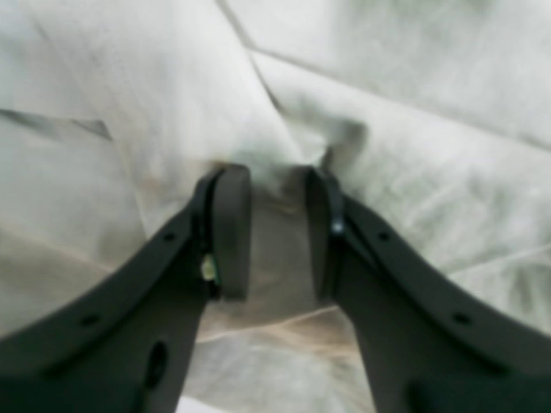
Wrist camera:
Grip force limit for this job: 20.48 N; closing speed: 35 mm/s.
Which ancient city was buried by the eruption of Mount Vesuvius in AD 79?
Pompeii
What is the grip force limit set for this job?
20.48 N
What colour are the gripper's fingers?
The gripper's fingers are black.
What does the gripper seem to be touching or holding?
Pale, crumpled fabric, it seems
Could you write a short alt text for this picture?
A blurry close-up of two black gripper fingers over crumpled, pale greyish-white fabric.
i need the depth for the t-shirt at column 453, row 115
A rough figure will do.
From the viewpoint of this photo, the t-shirt at column 453, row 115 is 6 inches away.
